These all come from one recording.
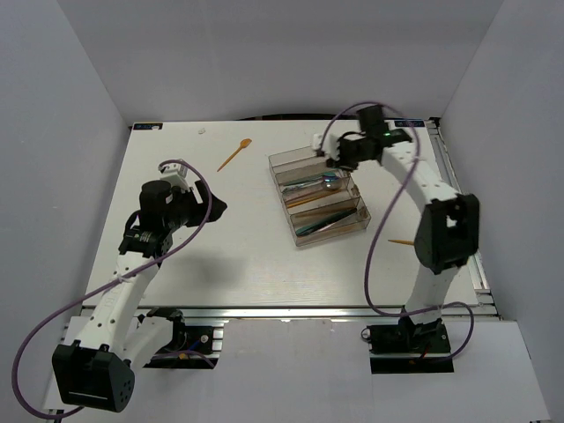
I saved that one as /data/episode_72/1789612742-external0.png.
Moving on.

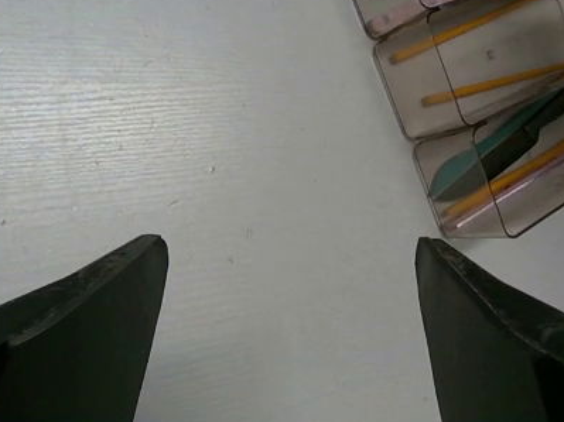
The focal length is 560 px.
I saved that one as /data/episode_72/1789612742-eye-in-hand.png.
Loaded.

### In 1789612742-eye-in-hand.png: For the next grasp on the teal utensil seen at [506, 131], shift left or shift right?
Right, judging by the image.

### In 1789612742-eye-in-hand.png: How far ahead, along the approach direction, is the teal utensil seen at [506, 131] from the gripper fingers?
Something like 237 mm.

